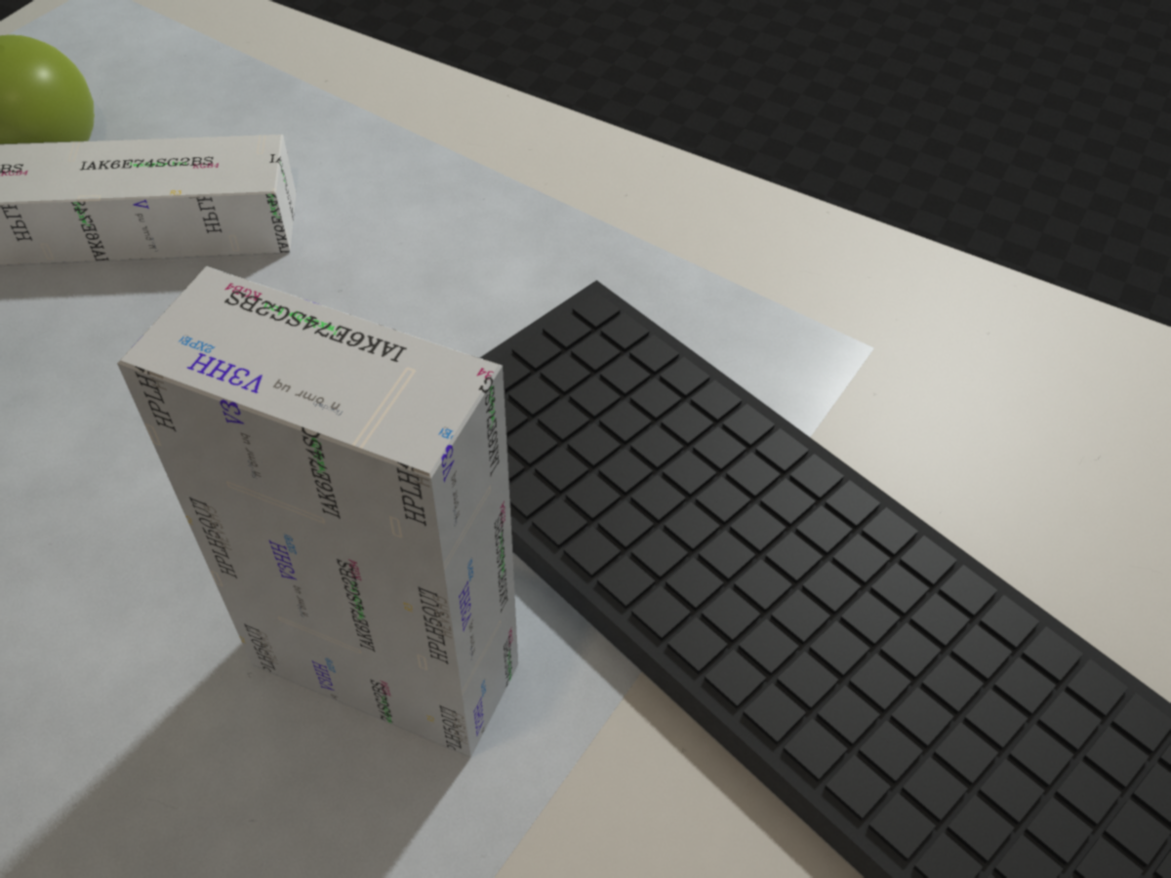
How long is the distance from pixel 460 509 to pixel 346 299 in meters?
0.278

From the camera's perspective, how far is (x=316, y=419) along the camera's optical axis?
295 mm

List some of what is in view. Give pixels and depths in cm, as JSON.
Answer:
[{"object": "keyboard", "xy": [821, 618], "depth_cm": 44.1}]

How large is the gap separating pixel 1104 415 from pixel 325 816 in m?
0.381

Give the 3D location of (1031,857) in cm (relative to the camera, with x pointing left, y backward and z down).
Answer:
(-15.0, -38.6, 14.0)

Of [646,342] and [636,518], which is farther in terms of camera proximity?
[646,342]

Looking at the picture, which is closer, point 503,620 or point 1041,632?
point 503,620

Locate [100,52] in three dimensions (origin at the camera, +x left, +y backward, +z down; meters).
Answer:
(0.291, -0.689, -0.232)

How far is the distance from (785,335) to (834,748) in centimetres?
21.8

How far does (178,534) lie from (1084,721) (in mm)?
362

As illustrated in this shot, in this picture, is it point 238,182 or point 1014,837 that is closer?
point 1014,837

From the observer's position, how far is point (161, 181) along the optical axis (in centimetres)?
55.6

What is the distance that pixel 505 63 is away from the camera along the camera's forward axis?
6.719ft

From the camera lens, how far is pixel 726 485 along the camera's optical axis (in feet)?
1.571

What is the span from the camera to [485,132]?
2.130 ft

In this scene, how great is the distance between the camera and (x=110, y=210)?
1.815 ft

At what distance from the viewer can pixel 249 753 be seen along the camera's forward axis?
16.55 inches

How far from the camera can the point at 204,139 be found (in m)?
0.577
